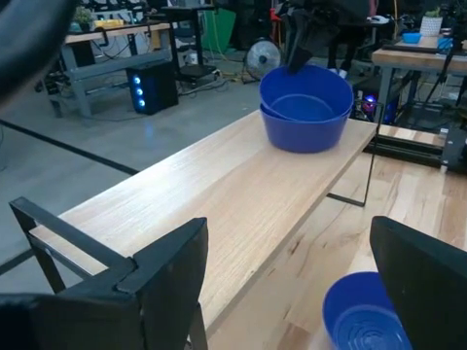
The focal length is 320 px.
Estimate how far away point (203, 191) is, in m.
0.329
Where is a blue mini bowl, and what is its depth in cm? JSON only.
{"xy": [297, 136], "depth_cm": 38.7}
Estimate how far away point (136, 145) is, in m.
2.782
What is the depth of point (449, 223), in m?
0.513
